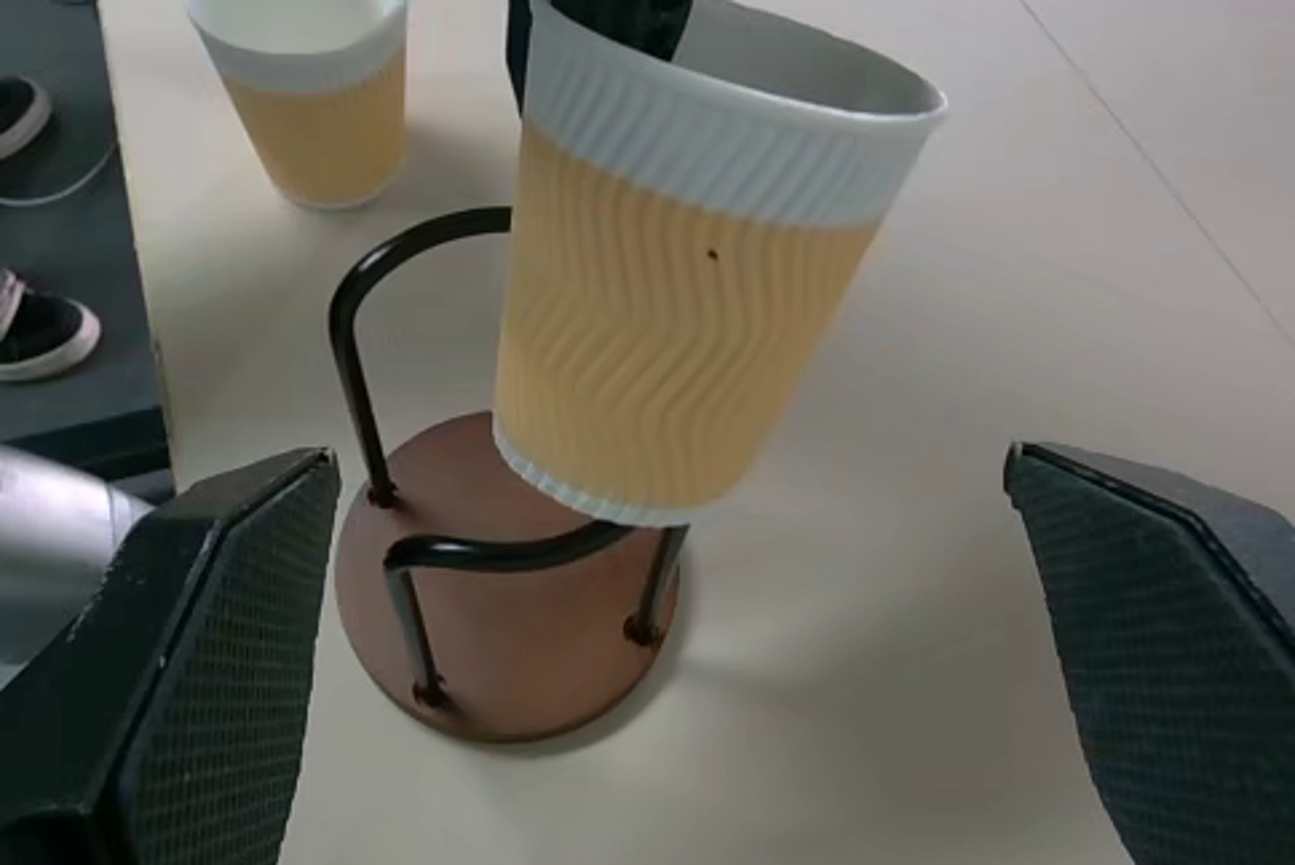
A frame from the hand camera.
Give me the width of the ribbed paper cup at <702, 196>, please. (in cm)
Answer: Looks like 6.0 centimetres.
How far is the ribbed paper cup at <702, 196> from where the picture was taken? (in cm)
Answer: Maybe 16.1 centimetres.
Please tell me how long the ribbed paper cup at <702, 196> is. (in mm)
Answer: Roughly 98 millimetres at its longest.
